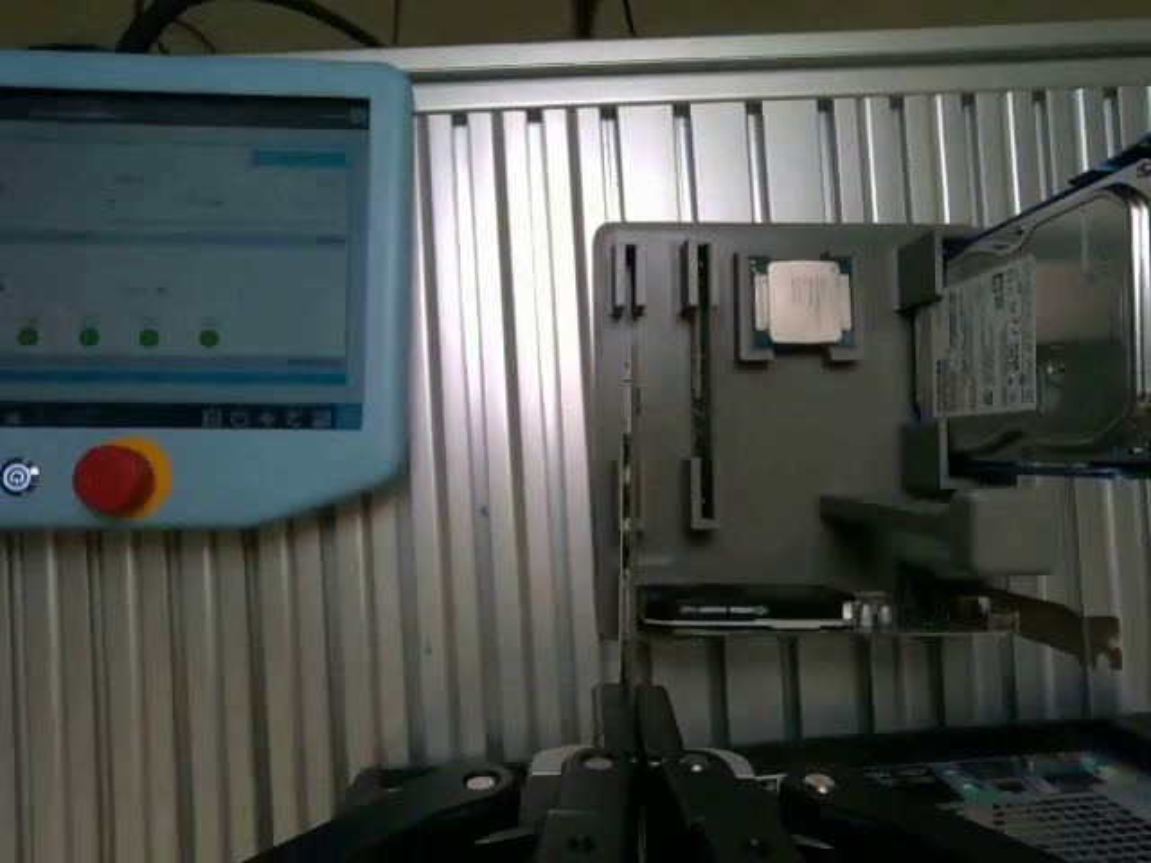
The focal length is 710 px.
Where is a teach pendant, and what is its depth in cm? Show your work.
Location: (180, 272)
Opposite edges: (205, 58), (205, 527)
Apparent span = 527 - 58 = 469 px
True span ≈ 22.8 cm
Depth = focal length * true span / apparent span = 710 * 22.8 / 469 = 34.5 cm
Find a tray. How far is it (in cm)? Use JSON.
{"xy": [792, 450], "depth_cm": 37.2}
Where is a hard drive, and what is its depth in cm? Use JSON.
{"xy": [1035, 351], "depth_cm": 27.7}
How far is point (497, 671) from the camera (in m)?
0.373
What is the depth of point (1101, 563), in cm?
38.4
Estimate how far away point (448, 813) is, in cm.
9.3
